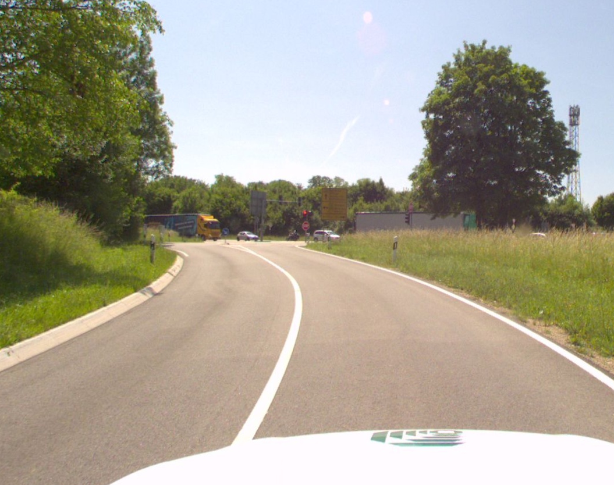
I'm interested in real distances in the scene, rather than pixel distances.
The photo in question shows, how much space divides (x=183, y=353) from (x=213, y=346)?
1.29ft

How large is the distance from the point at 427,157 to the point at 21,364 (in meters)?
34.5

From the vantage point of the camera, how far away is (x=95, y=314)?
1001 centimetres

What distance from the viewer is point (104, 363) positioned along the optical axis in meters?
7.04

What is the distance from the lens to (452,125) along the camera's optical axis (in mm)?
38065

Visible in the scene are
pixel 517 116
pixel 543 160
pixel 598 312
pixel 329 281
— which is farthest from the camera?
pixel 543 160

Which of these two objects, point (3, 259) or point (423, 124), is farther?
point (423, 124)

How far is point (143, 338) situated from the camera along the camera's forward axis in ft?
28.1

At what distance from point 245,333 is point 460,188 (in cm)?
2988

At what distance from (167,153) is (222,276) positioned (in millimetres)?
33454

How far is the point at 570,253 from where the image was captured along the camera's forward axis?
13.9 m

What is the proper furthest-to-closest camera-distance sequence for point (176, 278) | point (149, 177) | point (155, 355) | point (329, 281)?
point (149, 177), point (176, 278), point (329, 281), point (155, 355)

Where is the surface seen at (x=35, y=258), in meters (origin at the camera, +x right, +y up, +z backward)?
(-7.07, -0.38, -16.85)

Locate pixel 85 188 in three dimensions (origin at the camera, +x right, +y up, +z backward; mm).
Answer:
(-10714, 2733, -30781)

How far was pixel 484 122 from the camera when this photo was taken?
3982 centimetres

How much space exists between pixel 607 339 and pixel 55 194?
28.5 metres

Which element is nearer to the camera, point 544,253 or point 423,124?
point 544,253

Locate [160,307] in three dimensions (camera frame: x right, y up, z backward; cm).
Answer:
(-264, -120, -1152)

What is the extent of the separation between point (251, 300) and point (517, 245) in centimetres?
958

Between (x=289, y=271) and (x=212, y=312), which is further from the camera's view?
(x=289, y=271)

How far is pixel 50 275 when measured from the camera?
15359 mm

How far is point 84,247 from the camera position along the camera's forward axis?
72.9ft

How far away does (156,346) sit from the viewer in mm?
7927
